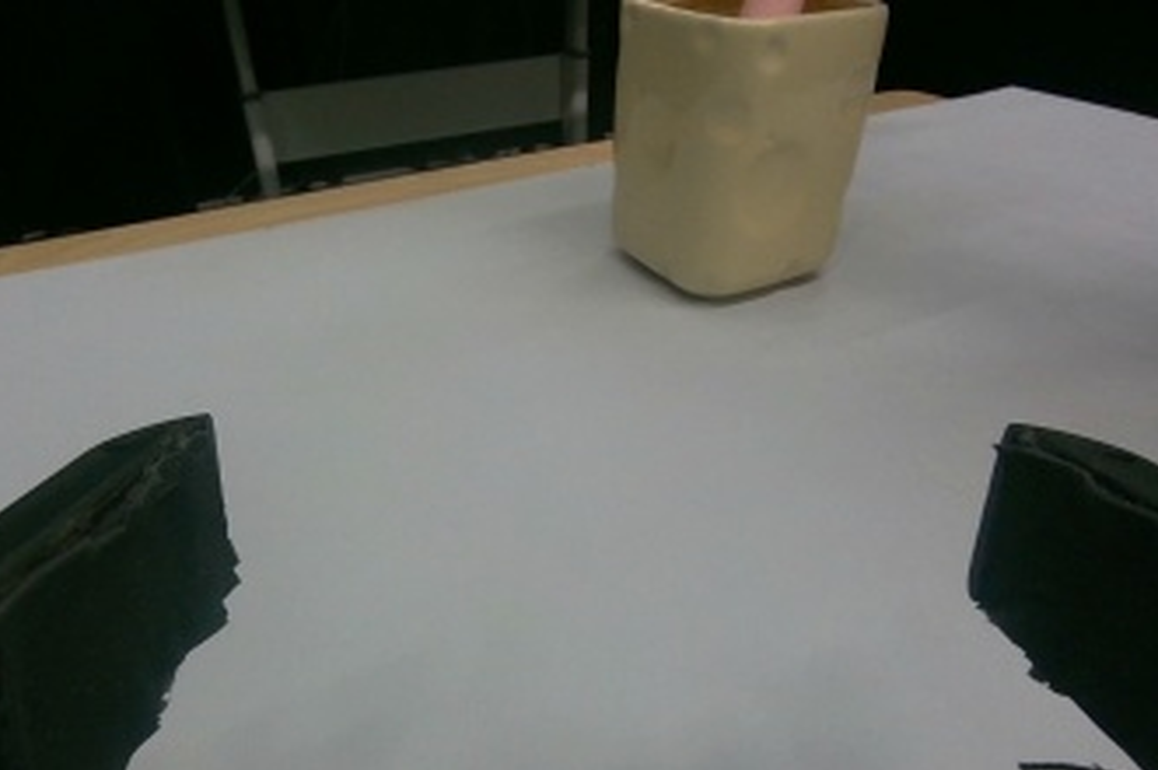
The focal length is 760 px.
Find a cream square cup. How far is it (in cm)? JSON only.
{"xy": [743, 89], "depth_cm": 27.2}
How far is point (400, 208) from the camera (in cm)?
42.5
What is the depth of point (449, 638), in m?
0.193
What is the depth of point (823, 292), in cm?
33.8
